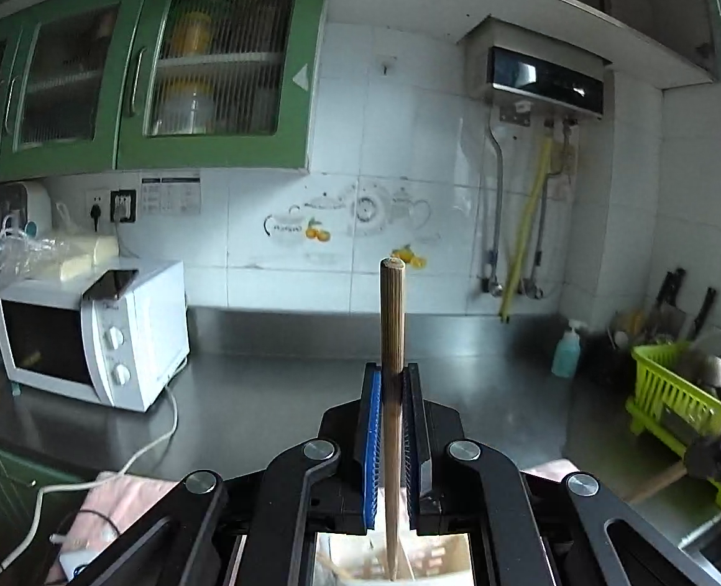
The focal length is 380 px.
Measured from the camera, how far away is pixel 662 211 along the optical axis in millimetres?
868

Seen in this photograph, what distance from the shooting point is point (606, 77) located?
0.779 metres

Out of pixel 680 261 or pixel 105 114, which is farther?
pixel 680 261

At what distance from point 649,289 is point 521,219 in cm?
47.9

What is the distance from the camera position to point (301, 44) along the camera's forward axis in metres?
0.555

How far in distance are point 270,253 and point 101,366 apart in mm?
516

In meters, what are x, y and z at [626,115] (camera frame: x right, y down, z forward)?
(0.738, -0.498, 0.800)

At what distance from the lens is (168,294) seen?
78.4 centimetres

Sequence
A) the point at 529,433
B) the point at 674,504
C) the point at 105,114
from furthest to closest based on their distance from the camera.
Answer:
the point at 529,433, the point at 105,114, the point at 674,504

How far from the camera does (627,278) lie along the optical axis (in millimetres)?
932

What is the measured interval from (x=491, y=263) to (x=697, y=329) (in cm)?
63.7

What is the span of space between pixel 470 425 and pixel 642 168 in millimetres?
874

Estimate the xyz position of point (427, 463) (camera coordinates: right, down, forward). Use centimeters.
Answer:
(1.4, 3.8, 7.7)

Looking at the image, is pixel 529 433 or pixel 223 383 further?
pixel 223 383

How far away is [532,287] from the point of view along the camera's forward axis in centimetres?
103.7

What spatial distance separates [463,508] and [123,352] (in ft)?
2.375

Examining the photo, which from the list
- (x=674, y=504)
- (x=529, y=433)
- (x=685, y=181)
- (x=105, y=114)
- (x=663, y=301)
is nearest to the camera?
(x=674, y=504)

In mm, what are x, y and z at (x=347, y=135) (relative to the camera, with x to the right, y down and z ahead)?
(-39, -396, 915)

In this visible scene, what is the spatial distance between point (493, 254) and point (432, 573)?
2.863 ft

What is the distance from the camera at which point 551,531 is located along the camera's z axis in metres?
0.061

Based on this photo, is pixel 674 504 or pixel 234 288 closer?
pixel 674 504

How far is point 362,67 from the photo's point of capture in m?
0.867

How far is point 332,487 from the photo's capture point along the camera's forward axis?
0.244 ft
